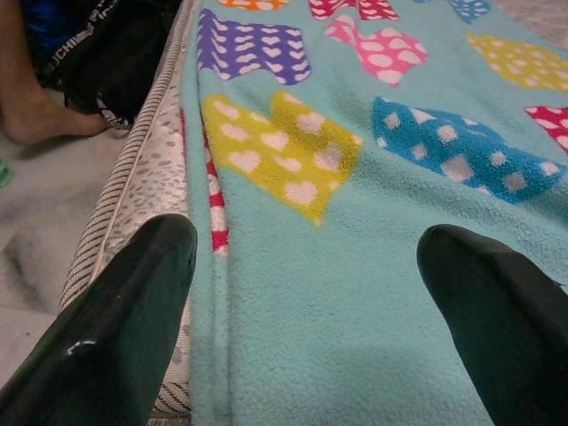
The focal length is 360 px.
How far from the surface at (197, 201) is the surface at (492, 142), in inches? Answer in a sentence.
The vector from the surface at (492, 142) to the surface at (197, 201) has a length of 8 inches.
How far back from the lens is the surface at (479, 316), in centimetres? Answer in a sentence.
Measured from the camera, the surface at (479, 316) is 8 centimetres away.
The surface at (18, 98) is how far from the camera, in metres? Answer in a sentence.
From where the picture was taken, the surface at (18, 98) is about 0.75 metres away.
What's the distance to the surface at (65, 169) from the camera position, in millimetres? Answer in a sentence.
The surface at (65, 169) lies at roughly 832 millimetres from the camera.
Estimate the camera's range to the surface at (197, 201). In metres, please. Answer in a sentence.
The surface at (197, 201) appears at a camera distance of 0.21 metres.
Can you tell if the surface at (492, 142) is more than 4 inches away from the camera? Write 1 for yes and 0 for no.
1
